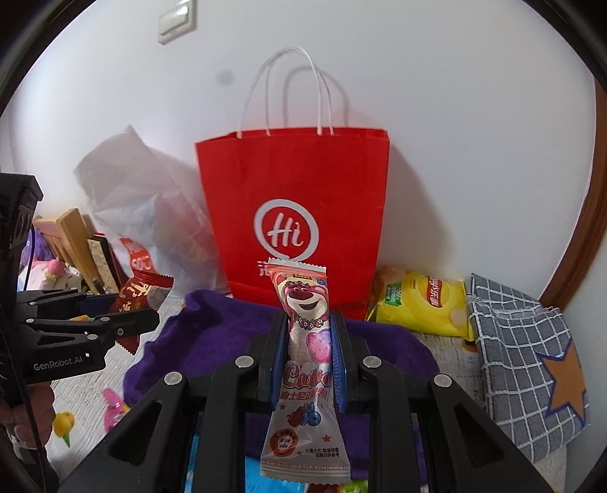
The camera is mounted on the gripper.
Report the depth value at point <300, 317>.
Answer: The depth is 4.4 inches.
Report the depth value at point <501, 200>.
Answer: The depth is 10.8 inches.
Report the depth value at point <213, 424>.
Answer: The depth is 1.8 inches.
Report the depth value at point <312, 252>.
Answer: The depth is 11.2 inches.
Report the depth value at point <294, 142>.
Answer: The depth is 8.4 inches.
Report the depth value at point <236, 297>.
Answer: The depth is 15.0 inches.
